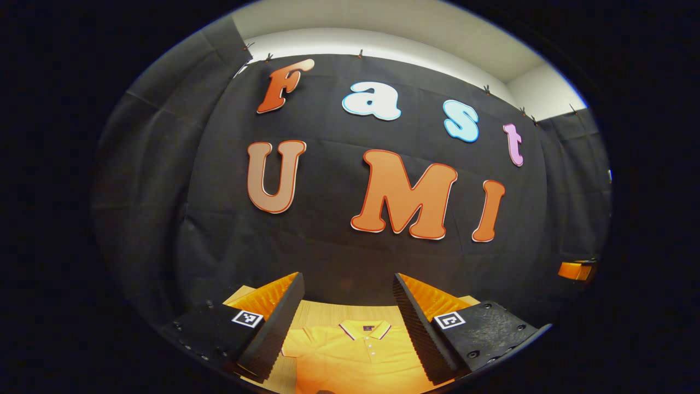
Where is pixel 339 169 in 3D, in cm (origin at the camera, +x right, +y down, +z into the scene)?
(-3.8, -12.6, 61.7)

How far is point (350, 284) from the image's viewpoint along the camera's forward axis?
0.60 metres

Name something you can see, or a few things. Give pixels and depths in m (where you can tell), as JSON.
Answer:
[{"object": "yellow polo shirt", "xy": [355, 358]}, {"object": "wooden table", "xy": [328, 313], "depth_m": 0.522}]

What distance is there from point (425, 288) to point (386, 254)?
1.728ft

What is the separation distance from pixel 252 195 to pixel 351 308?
656mm

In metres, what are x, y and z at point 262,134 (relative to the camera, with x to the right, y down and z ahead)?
(-0.379, -0.319, 0.636)

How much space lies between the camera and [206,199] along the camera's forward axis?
1.858 feet

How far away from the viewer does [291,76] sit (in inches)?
25.15

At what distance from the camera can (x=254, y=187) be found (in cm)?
63.1

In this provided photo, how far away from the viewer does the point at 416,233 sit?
606mm

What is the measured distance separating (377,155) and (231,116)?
0.72 m

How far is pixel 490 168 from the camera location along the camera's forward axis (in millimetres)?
632

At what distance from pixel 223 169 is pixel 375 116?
27.34 inches

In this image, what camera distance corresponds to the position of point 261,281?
60.8 centimetres

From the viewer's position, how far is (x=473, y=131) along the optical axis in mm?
627
